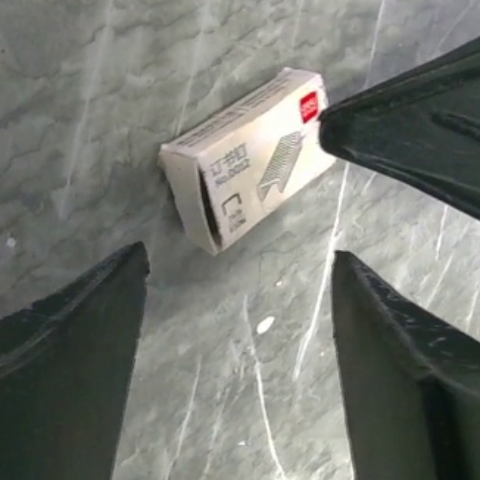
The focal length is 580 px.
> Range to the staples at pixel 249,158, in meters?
Somewhere near 0.17 m.
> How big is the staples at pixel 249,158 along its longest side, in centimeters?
I make the staples at pixel 249,158 about 5 cm.
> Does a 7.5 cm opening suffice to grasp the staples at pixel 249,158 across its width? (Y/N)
Y
